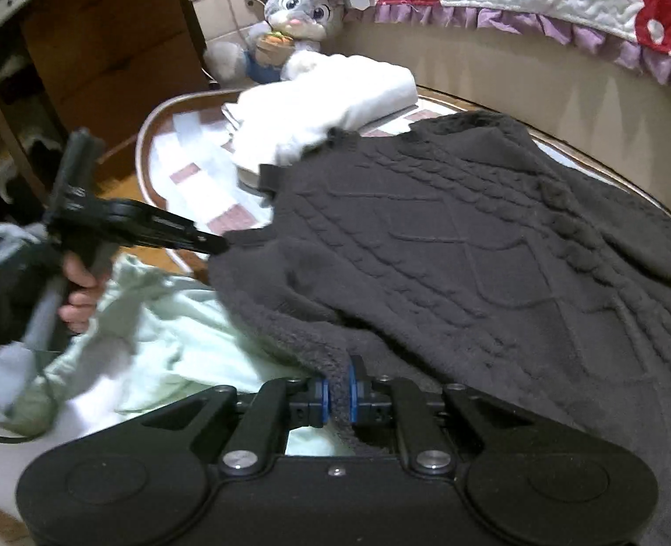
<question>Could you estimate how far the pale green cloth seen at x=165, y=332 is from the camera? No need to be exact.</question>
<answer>29 centimeters or so.</answer>
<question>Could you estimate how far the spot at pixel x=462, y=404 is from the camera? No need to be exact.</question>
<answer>8 centimeters or so.</answer>
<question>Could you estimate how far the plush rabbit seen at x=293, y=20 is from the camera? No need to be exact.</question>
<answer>63 centimeters or so.</answer>
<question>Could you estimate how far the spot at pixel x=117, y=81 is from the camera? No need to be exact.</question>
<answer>51 centimeters or so.</answer>
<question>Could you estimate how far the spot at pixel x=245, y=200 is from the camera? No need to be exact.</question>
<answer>46 centimeters or so.</answer>
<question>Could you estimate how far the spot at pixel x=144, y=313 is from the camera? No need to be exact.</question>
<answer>31 centimeters or so.</answer>
